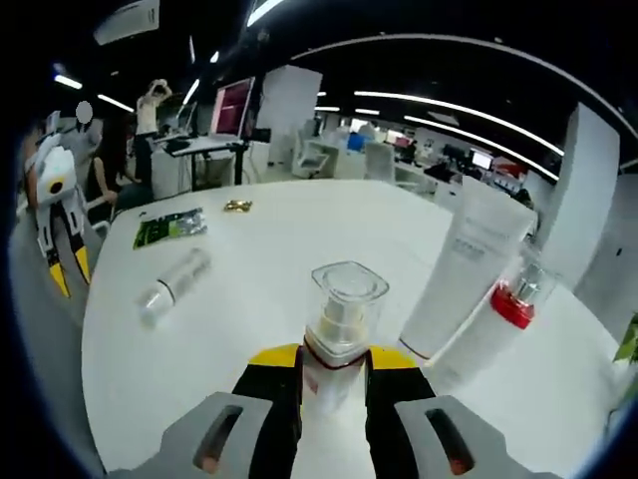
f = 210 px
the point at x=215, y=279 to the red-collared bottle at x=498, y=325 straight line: 304 millimeters.
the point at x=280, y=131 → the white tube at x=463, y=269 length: 4546 millimeters.
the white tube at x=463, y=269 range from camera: 127 millimeters.
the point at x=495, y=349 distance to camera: 105 millimeters.
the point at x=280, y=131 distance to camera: 3771 millimeters.
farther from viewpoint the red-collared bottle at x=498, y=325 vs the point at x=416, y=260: The point at x=416, y=260.
